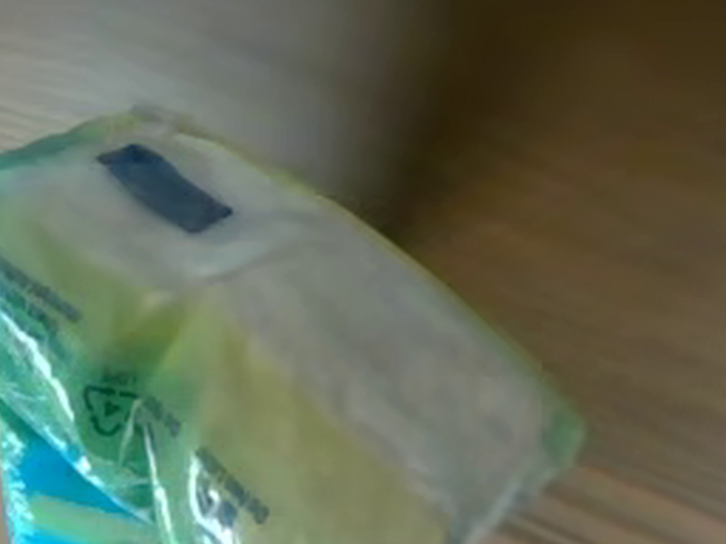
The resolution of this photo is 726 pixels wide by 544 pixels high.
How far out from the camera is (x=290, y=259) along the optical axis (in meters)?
0.078

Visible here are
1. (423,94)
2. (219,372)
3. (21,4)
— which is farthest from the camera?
(21,4)

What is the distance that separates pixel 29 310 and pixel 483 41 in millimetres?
48

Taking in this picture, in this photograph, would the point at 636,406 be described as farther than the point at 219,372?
Yes

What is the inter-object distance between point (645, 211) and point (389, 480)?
0.128 feet

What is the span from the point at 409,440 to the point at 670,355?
3.9 cm

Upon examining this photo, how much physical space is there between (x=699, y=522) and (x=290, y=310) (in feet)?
0.188

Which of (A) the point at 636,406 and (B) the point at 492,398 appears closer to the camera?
(B) the point at 492,398

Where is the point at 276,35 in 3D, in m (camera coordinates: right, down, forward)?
(-0.009, -0.025, 0.097)

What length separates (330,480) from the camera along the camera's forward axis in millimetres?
65

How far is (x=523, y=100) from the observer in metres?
0.088

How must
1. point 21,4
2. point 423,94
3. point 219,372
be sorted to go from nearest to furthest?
point 219,372, point 423,94, point 21,4

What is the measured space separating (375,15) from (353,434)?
44 millimetres

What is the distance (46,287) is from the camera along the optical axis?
0.077 meters

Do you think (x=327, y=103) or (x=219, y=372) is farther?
(x=327, y=103)

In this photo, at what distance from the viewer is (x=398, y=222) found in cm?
10.2

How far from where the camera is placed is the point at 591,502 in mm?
111

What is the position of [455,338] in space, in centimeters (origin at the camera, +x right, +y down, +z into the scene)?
(0.7, 0.5, 7.7)

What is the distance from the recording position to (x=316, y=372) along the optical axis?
6.9 centimetres

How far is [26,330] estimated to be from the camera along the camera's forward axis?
0.257 feet

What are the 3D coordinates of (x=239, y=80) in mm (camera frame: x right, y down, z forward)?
(-14, -22, 103)

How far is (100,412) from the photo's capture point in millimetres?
76

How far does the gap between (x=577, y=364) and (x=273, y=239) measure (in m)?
0.039
